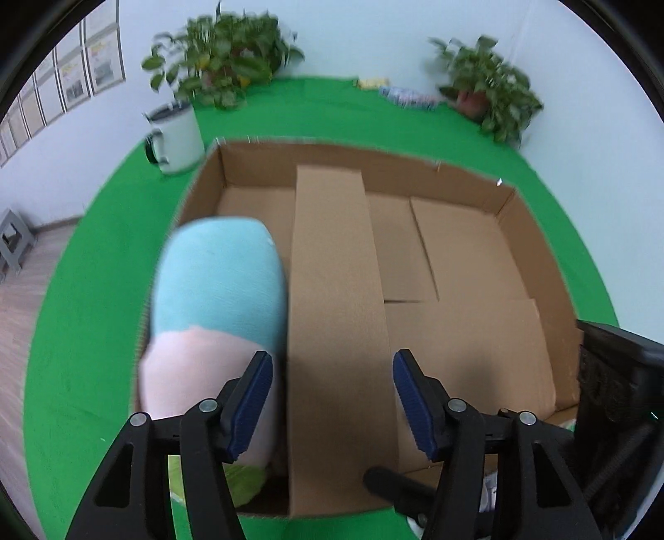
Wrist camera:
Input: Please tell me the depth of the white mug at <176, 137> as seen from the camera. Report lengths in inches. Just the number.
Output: 11.9
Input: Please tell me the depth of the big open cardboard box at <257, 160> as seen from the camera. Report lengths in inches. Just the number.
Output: 11.4
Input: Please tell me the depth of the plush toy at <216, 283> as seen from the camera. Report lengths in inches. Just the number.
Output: 5.0
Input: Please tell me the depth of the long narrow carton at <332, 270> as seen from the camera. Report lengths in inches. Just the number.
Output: 6.6
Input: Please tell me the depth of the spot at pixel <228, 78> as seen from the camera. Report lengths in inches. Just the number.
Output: 20.2
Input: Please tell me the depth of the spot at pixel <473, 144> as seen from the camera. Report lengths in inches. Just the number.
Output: 22.9
